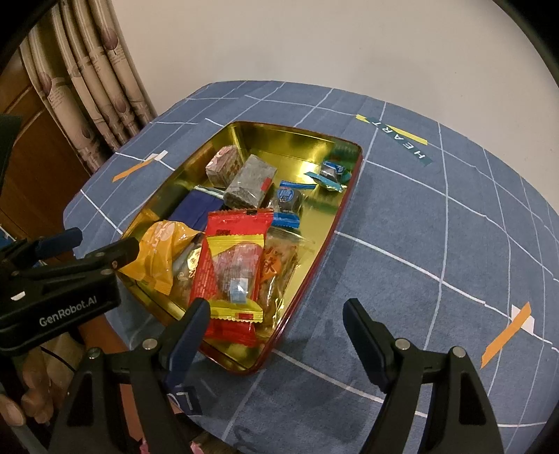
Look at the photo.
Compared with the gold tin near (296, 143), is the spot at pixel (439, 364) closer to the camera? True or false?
true
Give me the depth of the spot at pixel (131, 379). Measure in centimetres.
4.8 cm
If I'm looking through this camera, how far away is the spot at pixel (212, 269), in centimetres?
16.1 cm
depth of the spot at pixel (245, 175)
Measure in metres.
0.211 m
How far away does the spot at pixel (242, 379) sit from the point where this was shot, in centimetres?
14.6 cm
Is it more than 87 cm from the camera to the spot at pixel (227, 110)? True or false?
false
